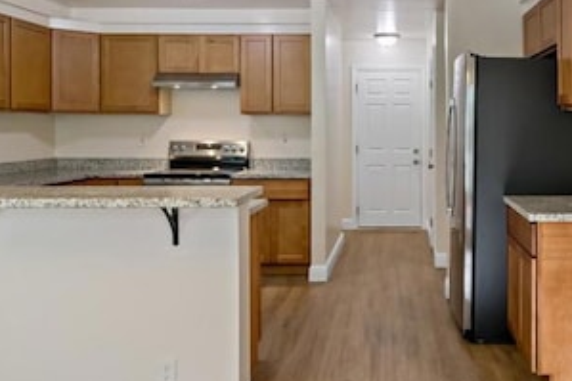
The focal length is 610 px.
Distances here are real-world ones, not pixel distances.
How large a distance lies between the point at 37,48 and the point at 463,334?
4.20 m

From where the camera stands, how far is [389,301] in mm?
4686

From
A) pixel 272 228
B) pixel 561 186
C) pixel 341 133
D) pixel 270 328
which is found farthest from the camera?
pixel 341 133

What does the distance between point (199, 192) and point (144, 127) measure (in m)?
3.54

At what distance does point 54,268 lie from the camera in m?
2.93

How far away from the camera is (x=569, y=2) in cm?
314

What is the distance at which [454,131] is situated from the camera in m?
3.93

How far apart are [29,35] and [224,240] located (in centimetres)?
356

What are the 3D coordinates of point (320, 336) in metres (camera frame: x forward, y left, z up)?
(4.02, -0.24, -0.91)

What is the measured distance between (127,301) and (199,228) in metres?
0.44

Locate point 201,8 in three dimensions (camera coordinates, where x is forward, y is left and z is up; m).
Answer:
(5.74, 0.75, 1.69)

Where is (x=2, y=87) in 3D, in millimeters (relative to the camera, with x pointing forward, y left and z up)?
(5143, 2139, 825)

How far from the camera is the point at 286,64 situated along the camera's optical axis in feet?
18.6

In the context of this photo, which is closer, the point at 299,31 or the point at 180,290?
the point at 180,290

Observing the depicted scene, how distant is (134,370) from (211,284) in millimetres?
492

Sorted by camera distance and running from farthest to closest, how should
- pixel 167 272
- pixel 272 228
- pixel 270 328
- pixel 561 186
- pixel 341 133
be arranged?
pixel 341 133
pixel 272 228
pixel 270 328
pixel 561 186
pixel 167 272

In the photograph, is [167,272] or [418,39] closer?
[167,272]

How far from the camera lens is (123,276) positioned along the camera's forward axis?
289 centimetres

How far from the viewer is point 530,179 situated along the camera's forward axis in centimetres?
352

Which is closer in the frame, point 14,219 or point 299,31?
point 14,219

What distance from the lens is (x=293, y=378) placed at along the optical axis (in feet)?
11.2

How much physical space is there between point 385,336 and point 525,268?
1150 millimetres

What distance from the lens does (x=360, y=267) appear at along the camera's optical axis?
582 centimetres
